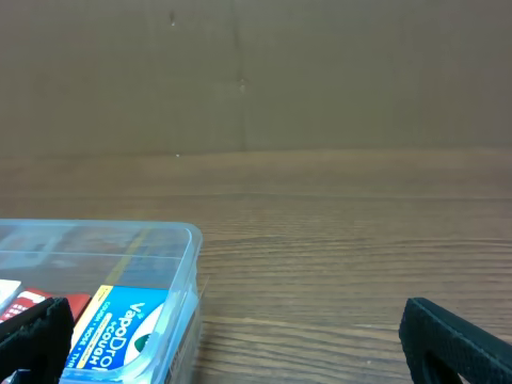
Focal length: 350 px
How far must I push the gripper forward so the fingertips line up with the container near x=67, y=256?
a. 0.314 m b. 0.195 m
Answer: b. 0.195 m
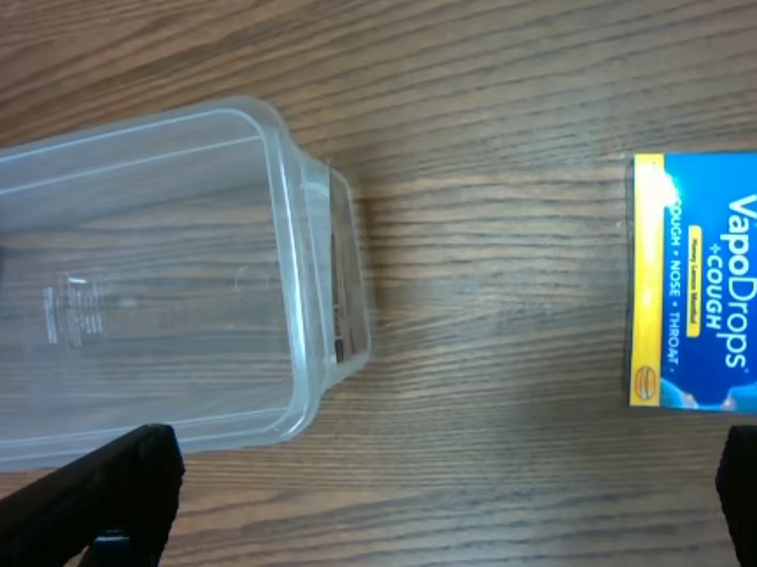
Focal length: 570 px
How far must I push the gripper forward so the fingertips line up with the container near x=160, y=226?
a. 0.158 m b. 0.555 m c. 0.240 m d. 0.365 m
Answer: c. 0.240 m
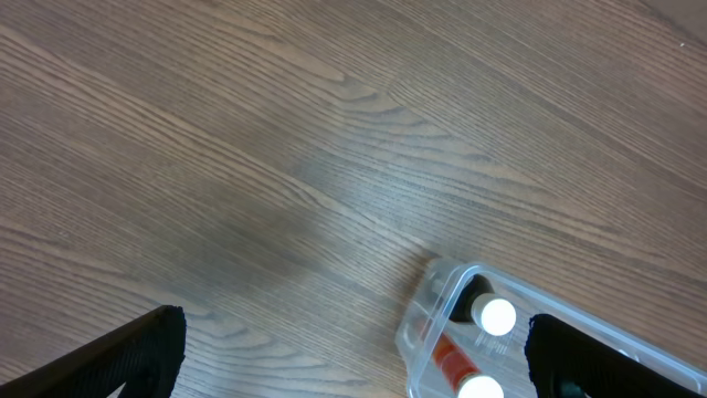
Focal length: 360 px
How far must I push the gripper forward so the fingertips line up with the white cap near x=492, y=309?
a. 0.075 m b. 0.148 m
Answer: b. 0.148 m
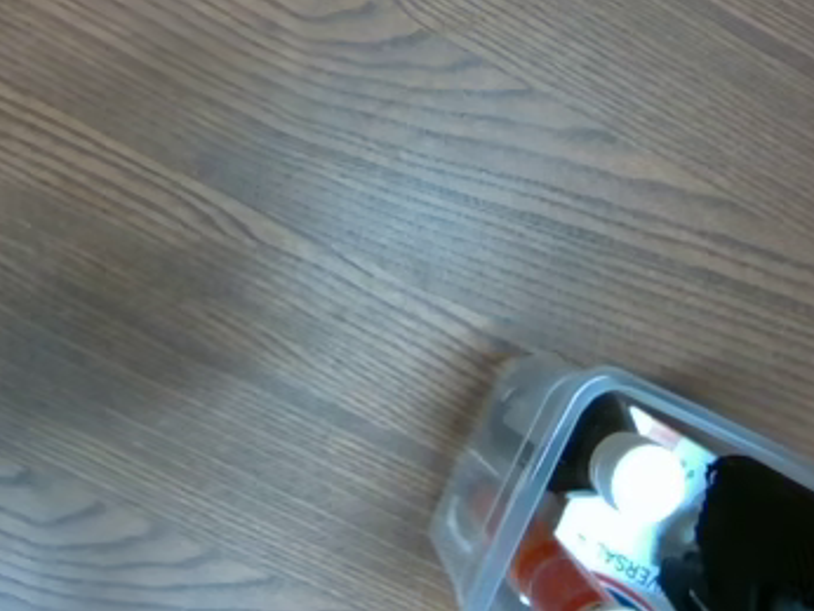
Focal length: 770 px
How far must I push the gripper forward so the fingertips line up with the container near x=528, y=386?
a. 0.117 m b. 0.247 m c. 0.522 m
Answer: b. 0.247 m
